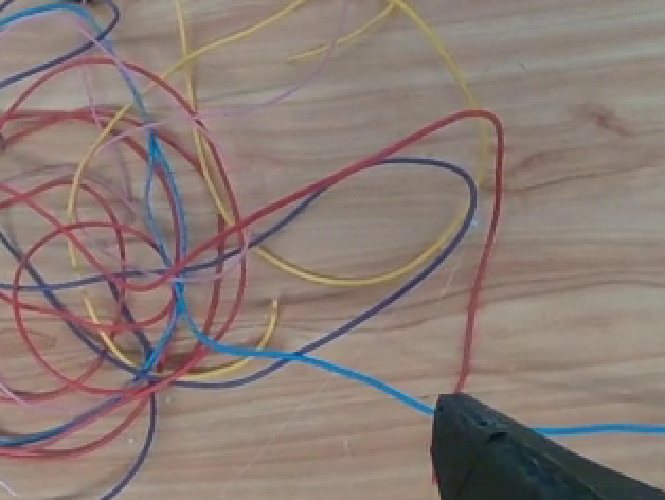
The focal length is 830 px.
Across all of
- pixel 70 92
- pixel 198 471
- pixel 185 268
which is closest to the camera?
pixel 198 471

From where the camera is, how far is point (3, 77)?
0.33 metres

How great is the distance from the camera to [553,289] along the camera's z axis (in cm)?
29.4

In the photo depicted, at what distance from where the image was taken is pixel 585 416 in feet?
0.92

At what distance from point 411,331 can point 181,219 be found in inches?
3.63

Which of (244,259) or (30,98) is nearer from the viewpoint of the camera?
(244,259)

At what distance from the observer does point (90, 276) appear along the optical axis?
0.985ft

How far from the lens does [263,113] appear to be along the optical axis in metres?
0.32

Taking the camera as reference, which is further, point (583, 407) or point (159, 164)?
point (159, 164)

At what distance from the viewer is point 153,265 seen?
301 mm

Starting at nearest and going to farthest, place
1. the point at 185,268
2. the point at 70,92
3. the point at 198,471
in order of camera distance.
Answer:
the point at 198,471 → the point at 185,268 → the point at 70,92

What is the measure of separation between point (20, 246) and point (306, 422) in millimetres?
129

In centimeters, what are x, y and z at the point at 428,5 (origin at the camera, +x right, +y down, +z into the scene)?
(3.5, -9.2, 32.7)

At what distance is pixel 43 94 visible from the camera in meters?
0.32

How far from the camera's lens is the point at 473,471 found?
13.6 centimetres

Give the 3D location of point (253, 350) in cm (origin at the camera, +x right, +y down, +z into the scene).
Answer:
(-2.8, 3.5, 28.9)

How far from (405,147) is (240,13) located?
8.6cm

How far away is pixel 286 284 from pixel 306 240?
0.02 meters

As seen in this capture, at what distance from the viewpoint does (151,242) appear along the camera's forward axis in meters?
0.30

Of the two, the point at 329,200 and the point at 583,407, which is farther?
the point at 329,200

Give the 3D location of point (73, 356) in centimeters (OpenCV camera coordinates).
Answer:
(-9.5, 3.9, 29.2)

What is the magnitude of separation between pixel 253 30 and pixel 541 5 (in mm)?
107

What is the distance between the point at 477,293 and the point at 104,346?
0.13 m
